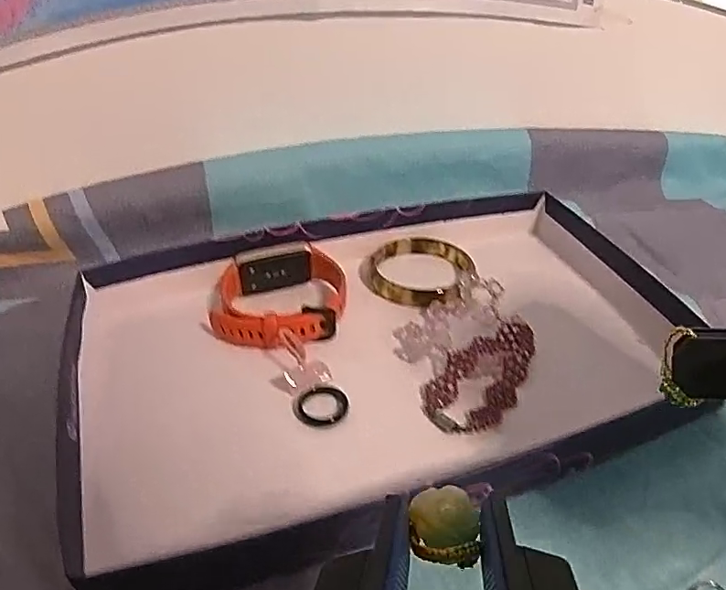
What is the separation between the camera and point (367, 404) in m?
0.243

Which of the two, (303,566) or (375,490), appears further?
(375,490)

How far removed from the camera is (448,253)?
0.341 meters

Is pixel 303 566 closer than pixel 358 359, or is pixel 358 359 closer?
pixel 303 566

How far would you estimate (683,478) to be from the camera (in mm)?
206

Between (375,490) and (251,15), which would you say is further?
(251,15)

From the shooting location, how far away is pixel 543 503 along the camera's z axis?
201mm

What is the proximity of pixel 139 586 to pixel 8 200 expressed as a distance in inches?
11.44

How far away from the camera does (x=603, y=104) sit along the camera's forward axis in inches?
18.05

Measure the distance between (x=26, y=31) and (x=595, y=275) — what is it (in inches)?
15.33

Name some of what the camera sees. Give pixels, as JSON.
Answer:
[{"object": "pale green bead bracelet", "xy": [443, 524]}, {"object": "thin gold-green chain", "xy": [675, 373]}, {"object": "shallow box tray", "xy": [88, 419]}, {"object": "black ring", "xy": [325, 409]}, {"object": "gold bangle", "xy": [417, 268]}, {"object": "orange watch", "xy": [275, 300]}]

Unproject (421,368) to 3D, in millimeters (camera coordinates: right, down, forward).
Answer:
(28, 34, 263)

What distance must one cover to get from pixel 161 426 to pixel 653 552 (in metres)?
0.211

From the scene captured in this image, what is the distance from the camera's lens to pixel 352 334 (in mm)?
283

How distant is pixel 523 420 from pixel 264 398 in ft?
0.379

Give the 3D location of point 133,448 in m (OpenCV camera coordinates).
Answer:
(-0.100, 0.062, 0.220)

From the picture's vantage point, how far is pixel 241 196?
0.372 metres

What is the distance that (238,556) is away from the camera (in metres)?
0.160
